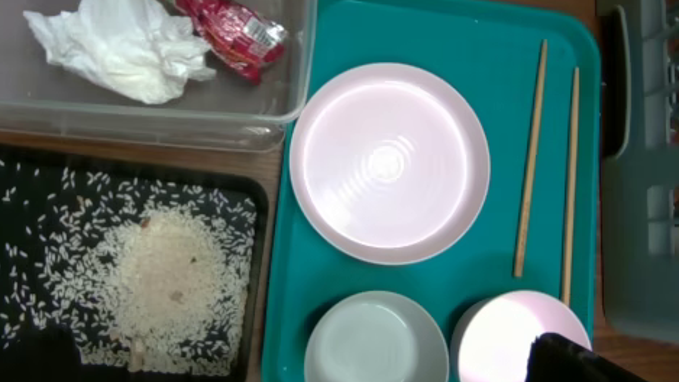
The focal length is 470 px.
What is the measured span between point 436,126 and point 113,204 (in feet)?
1.008

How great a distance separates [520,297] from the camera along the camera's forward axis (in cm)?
42.4

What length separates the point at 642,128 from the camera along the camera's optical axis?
0.450 metres

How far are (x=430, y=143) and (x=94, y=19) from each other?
0.321 m

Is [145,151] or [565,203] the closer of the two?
[145,151]

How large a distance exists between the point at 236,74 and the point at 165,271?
7.50 inches

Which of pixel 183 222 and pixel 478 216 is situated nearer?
pixel 183 222

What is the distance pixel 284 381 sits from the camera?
0.415 meters

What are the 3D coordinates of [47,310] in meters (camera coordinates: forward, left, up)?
(0.387, 0.253, -0.103)

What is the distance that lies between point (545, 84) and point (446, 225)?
0.181 meters

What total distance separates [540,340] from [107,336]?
394 millimetres

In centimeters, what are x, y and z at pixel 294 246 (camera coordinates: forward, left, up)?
(43.0, 4.2, -5.1)

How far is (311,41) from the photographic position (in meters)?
0.348

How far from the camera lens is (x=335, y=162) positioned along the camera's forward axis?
17.29 inches

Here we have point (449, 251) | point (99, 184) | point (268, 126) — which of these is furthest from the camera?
point (449, 251)

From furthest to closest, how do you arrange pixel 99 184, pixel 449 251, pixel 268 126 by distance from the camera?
1. pixel 449 251
2. pixel 99 184
3. pixel 268 126

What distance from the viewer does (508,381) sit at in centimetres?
44.3

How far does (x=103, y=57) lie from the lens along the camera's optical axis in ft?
1.244

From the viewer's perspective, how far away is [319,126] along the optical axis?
0.433m

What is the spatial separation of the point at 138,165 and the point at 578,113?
0.431 metres

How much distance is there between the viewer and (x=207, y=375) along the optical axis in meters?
0.402

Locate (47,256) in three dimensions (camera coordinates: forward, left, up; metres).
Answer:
(0.392, 0.256, -0.058)

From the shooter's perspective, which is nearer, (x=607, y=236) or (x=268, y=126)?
(x=268, y=126)
